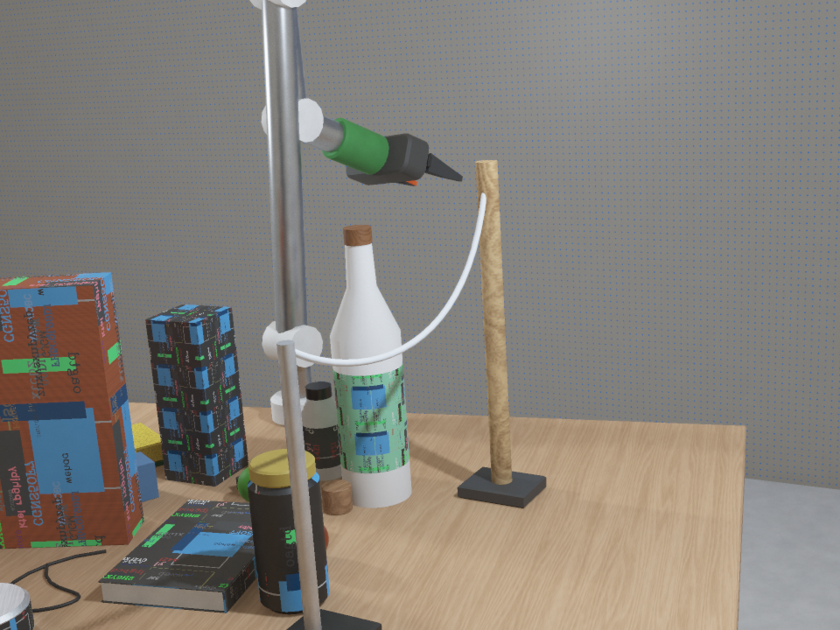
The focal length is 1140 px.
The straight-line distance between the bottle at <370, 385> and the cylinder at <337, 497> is 0.4 feet.
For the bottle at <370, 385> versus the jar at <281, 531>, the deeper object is the bottle.
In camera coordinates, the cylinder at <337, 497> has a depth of 4.0 feet.
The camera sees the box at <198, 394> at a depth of 4.3 feet.
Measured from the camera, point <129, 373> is 14.6 feet away.
